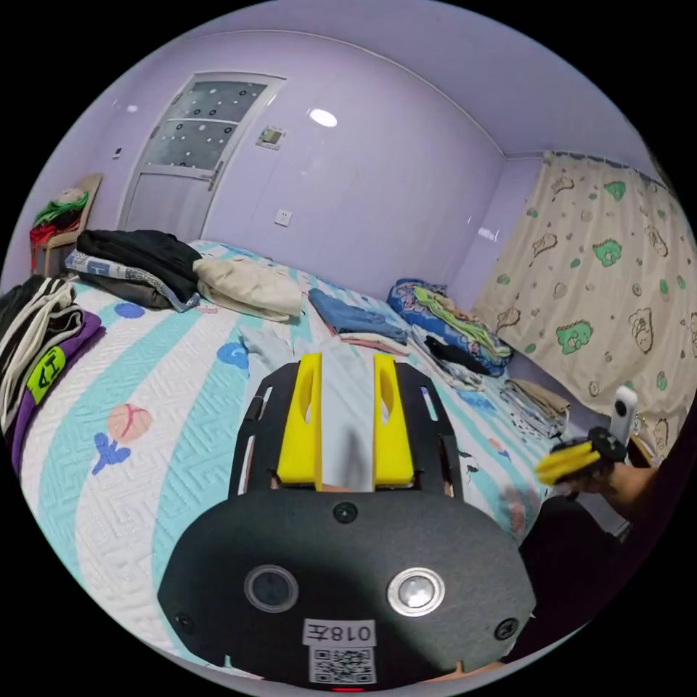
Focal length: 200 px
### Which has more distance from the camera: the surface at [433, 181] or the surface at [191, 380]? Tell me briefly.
The surface at [433, 181], it's more distant.

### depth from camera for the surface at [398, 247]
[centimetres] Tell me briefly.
Looks like 165.6 cm.

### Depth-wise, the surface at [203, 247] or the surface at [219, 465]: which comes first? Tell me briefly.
Going with the surface at [219, 465].

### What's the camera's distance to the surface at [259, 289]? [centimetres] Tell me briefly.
The camera is 54.8 cm from the surface at [259, 289].

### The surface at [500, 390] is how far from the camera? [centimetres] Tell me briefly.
107.7 cm.

